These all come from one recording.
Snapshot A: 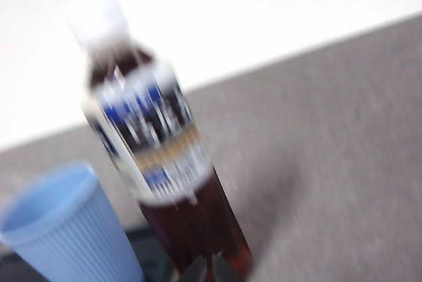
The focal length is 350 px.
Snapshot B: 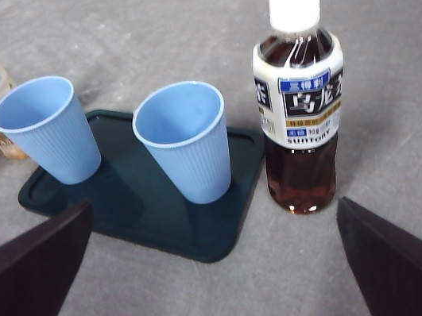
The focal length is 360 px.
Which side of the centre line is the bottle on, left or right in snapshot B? Right
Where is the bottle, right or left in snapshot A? Left
